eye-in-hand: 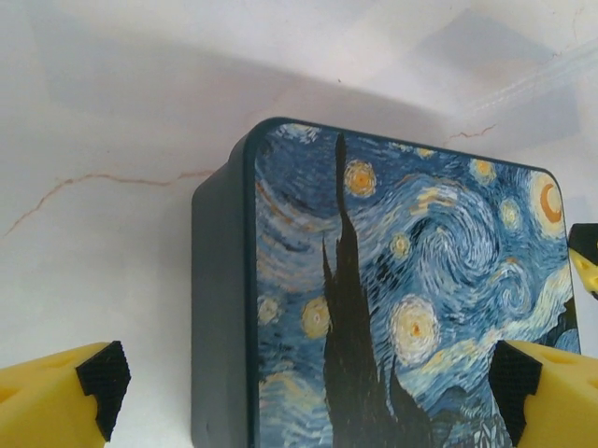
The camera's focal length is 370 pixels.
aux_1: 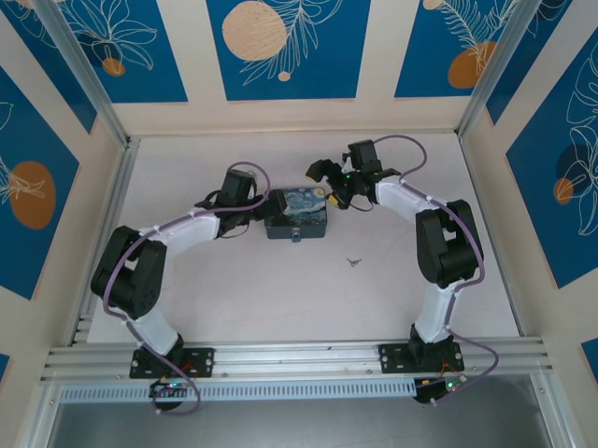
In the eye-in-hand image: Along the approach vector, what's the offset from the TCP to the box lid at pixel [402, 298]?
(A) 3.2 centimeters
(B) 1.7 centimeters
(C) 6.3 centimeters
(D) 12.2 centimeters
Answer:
A
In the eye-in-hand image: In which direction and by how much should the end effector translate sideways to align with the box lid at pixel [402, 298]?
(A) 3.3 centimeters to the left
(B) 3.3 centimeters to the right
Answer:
B
